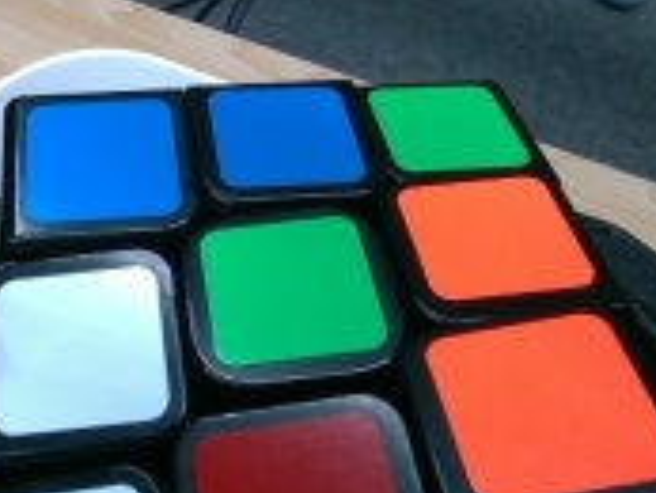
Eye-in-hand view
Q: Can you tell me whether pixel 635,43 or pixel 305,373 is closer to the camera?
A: Pixel 305,373
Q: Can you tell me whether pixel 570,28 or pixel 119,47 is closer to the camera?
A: Pixel 119,47
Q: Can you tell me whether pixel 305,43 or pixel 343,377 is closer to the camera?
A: Pixel 343,377
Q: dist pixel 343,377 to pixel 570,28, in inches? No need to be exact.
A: Approximately 57 inches
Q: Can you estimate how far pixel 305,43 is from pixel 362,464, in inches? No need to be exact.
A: Approximately 53 inches
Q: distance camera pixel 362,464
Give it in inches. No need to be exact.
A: Approximately 3 inches
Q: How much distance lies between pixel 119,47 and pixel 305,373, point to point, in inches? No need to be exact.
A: Approximately 15 inches
